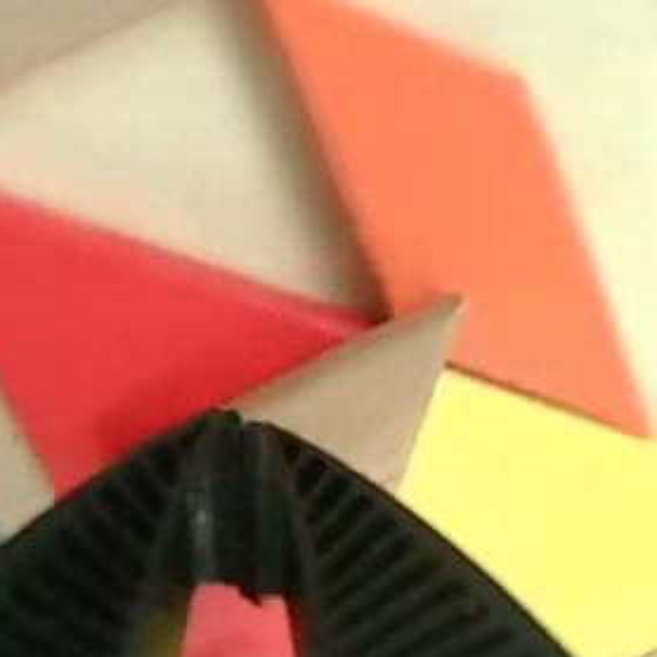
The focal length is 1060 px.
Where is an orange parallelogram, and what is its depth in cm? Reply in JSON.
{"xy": [447, 176], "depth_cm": 12.6}
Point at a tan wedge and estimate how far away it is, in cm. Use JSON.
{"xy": [358, 374], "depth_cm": 12.4}
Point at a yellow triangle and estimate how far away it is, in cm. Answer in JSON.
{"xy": [613, 532], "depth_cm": 13.3}
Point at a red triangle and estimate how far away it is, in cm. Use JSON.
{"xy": [72, 329], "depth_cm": 12.5}
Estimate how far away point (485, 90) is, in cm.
12.5
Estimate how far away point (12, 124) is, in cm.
12.4
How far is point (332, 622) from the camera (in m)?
0.091
